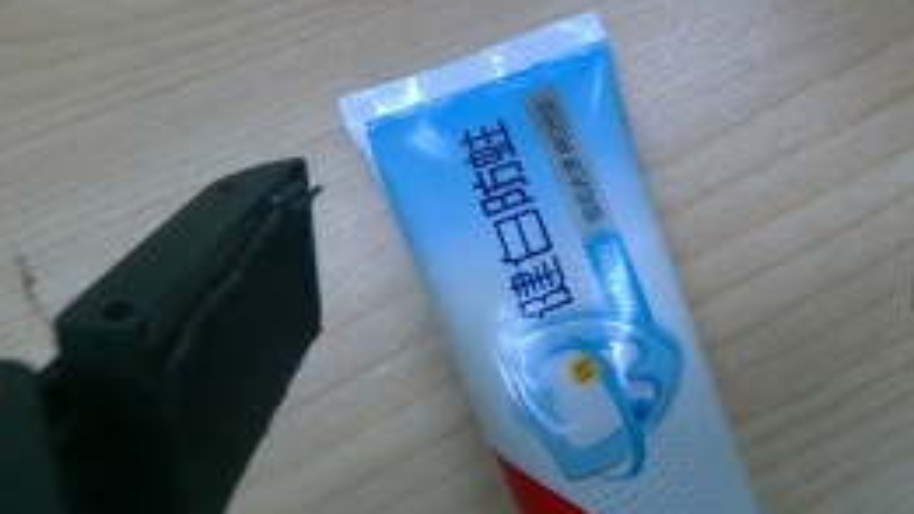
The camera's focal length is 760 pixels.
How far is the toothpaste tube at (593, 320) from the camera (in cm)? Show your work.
Physical size ≈ 4.4 cm
Edges: (460, 365), (676, 293)
Size in pixels = √((676 - 460)² + (365 - 293)²) = 228 px
Depth = focal length · physical size / size in pixels = 760 · 4.4 / 228 = 14.7 cm
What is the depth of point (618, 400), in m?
0.138
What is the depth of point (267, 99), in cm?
17.6
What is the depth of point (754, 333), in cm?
16.2
